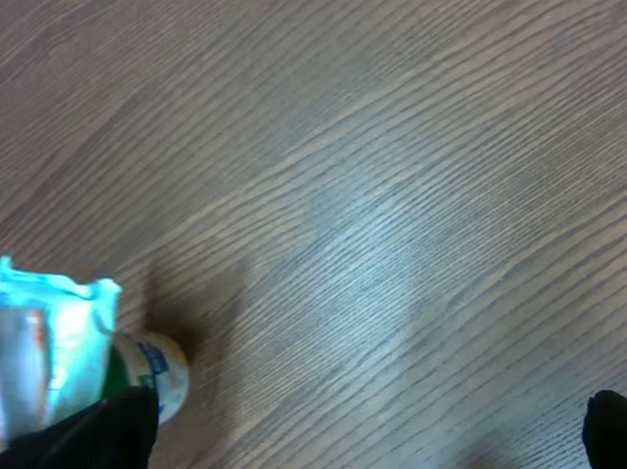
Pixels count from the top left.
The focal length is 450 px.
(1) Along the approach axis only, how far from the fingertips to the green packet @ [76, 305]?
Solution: About 11cm
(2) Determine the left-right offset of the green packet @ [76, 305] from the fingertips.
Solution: 14cm left
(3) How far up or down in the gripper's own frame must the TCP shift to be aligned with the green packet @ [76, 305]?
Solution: 4cm down
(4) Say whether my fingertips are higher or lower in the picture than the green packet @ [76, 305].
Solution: Lower
